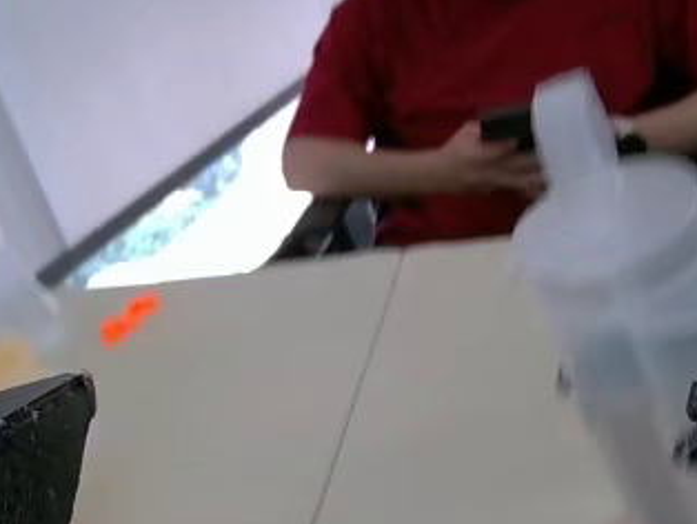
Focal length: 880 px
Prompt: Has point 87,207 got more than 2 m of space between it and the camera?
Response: No

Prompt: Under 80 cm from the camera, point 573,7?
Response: No

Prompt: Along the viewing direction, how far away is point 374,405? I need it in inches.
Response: Close to 20.9 in.

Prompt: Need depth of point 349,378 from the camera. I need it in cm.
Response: About 56.3 cm from the camera.

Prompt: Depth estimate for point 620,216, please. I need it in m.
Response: 0.168 m from the camera.

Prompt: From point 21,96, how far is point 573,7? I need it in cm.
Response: That's roughly 67.0 cm.

